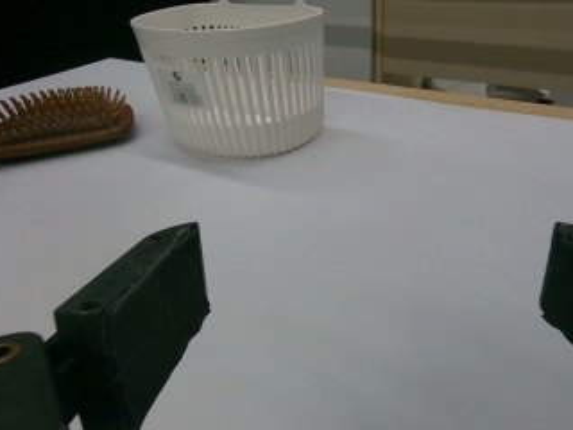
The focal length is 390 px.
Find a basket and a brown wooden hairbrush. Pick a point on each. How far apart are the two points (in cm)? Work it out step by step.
Basket: pixel (231, 54), depth ~ 26.7 cm
Brown wooden hairbrush: pixel (59, 120), depth ~ 34.8 cm
Difference in the image plane ~ 17.9 cm
Depth difference = 34.8 - 26.7 = 8.1 cm
Distance = sqrt(difference in the image plane**2 + depth difference**2) = sqrt(17.9**2 + 8.1**2) = 19.6 cm
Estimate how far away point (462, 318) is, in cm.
18.3
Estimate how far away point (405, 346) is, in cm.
17.1
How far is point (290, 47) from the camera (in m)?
0.28
